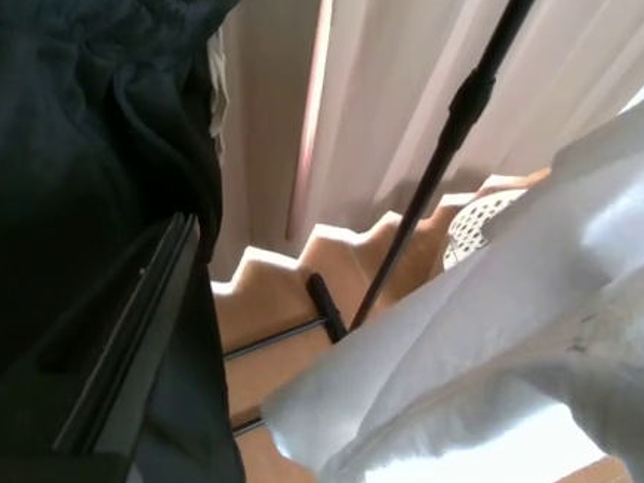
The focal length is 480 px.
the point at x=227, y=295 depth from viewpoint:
121 centimeters
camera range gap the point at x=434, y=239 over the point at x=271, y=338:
17 centimeters
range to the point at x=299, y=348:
116 centimeters
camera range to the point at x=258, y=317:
119 centimeters
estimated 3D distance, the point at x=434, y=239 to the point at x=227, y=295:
58 centimeters
